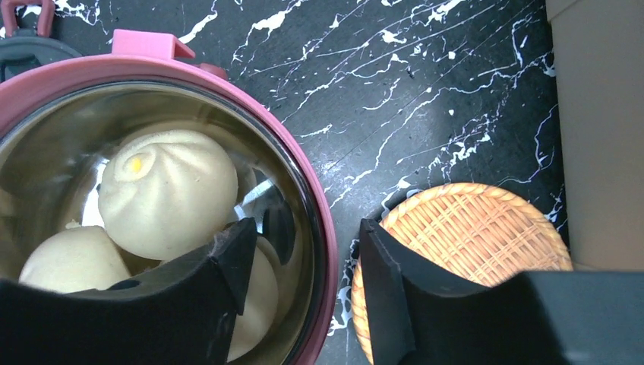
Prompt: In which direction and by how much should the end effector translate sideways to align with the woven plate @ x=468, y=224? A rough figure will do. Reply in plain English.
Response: Centering the tool tip on the woven plate @ x=468, y=224 calls for a sideways translation of 13 centimetres right.

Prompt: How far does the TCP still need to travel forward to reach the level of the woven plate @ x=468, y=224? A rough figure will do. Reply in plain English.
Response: Along the tool axis, the woven plate @ x=468, y=224 sits beyond the tool tip by 6 centimetres.

